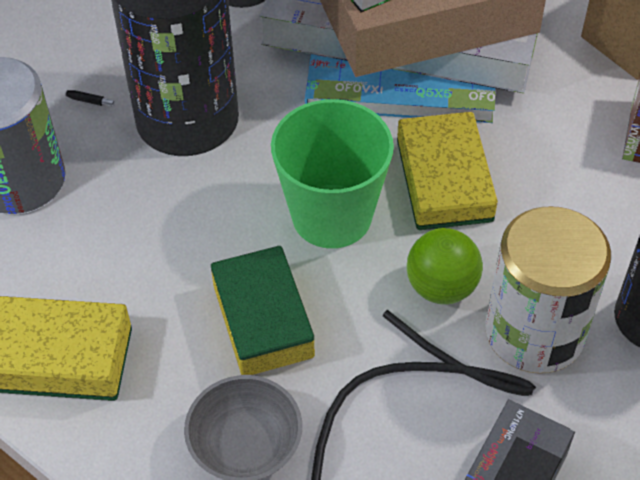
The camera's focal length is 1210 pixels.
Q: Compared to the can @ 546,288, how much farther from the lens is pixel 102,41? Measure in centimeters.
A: roughly 29.0 cm
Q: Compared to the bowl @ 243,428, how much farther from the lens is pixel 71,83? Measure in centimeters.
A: roughly 20.2 cm
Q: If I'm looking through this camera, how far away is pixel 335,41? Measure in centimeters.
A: roughly 102.9 cm
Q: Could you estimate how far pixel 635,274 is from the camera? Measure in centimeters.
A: roughly 84.0 cm
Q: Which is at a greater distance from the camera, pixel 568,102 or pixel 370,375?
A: pixel 568,102
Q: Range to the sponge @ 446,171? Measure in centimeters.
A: roughly 95.6 cm
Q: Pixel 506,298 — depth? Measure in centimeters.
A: roughly 82.6 cm
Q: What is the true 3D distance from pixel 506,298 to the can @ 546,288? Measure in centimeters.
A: roughly 4.1 cm
